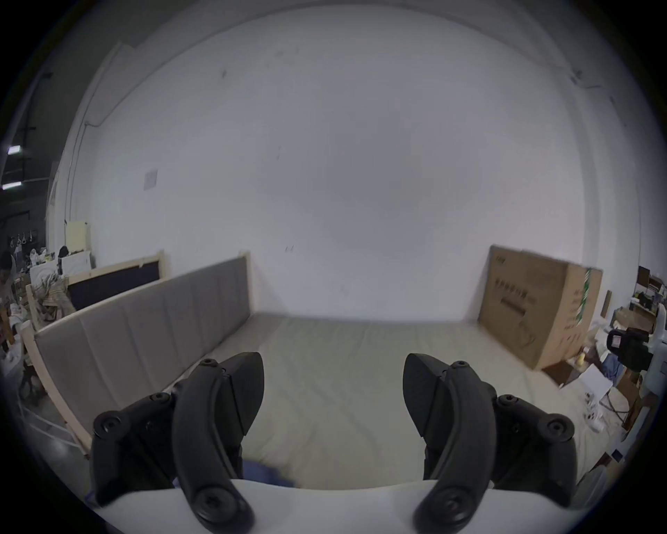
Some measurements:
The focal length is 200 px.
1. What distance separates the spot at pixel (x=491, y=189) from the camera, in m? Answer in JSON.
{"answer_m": 0.913}
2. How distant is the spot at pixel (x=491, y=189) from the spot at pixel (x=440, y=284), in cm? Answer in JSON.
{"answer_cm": 69.8}
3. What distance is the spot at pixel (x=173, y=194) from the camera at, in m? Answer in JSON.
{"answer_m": 1.123}
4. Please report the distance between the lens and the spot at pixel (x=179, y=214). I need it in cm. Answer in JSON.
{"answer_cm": 115.0}
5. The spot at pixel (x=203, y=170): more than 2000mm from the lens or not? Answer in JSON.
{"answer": false}
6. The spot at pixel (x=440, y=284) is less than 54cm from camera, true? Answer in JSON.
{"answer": false}
